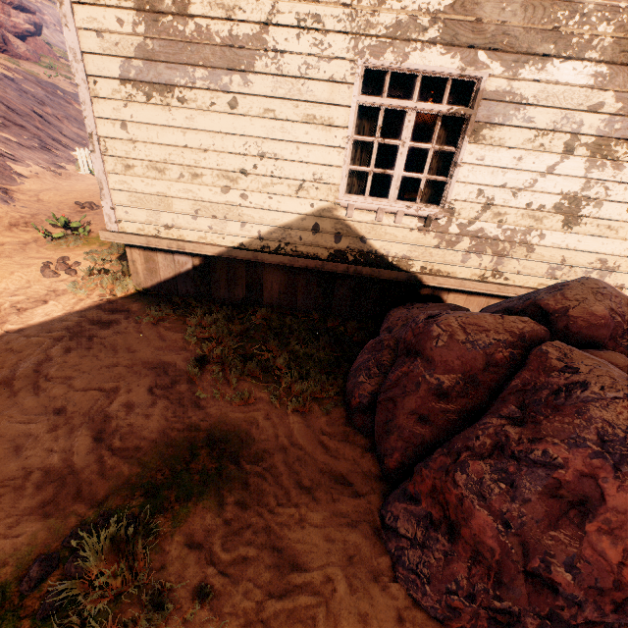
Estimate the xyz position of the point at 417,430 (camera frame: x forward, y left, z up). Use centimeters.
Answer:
(258, -85, -95)

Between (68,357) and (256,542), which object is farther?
(68,357)

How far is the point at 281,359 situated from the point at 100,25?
431cm

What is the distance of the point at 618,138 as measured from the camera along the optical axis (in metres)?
3.55

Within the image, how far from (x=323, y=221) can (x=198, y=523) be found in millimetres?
3613

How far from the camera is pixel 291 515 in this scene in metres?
2.50

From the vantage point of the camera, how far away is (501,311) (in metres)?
3.06

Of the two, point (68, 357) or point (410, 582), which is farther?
point (68, 357)

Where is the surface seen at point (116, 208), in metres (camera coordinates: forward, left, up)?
(4.54, 2.86, 1.52)

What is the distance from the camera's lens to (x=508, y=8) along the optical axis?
122 inches

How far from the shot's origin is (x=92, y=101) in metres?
3.89

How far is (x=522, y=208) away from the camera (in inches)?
157

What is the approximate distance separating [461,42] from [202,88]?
9.49 ft

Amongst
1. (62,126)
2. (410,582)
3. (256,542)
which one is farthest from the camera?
(62,126)

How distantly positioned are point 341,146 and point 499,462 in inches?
143

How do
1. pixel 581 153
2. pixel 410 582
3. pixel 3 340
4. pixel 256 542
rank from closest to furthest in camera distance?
1. pixel 410 582
2. pixel 256 542
3. pixel 581 153
4. pixel 3 340

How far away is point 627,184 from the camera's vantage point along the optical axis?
12.4 feet

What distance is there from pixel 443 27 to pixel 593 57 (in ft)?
5.15

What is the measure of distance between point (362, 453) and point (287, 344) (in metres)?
1.82

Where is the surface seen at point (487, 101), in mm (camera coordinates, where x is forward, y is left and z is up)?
(3508, -1935, 2373)

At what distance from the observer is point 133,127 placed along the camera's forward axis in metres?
3.99

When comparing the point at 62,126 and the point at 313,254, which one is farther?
the point at 62,126

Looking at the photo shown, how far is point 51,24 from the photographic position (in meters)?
33.0
